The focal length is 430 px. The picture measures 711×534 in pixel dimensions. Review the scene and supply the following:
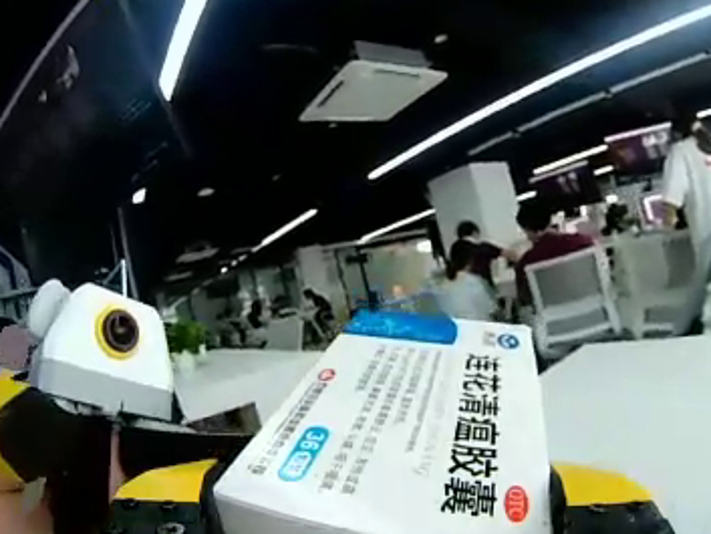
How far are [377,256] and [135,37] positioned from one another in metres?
4.89

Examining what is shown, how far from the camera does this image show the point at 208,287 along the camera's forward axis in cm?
523.4

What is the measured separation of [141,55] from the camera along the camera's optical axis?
51.9 centimetres

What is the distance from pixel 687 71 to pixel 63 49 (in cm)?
567.3

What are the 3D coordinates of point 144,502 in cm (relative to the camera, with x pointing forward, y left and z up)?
(7.7, 4.8, -5.2)

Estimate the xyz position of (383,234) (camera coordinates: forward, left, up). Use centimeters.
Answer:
(541.2, -35.9, 40.9)

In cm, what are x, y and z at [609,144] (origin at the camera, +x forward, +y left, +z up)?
(258.3, -179.8, 89.7)

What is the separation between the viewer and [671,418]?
0.42 metres

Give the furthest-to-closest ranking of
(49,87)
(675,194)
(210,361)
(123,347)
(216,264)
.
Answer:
(216,264) > (210,361) > (675,194) > (49,87) > (123,347)

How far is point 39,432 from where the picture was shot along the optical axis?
0.12 m

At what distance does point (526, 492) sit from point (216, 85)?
3.43 meters

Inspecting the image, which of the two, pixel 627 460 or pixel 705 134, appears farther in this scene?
pixel 705 134

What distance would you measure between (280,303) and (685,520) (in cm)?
516.5

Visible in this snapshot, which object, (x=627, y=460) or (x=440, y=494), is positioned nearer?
(x=440, y=494)

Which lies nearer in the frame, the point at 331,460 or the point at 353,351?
the point at 331,460

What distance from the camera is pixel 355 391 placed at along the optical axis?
129 mm

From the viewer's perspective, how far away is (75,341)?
0.17 meters

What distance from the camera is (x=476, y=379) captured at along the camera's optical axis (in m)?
0.13

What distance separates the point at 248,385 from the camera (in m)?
1.81

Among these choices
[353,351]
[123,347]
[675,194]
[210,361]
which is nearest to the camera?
[353,351]

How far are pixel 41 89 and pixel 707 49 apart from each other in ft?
18.63

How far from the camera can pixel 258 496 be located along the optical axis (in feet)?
0.28

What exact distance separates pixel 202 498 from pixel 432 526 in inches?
2.06
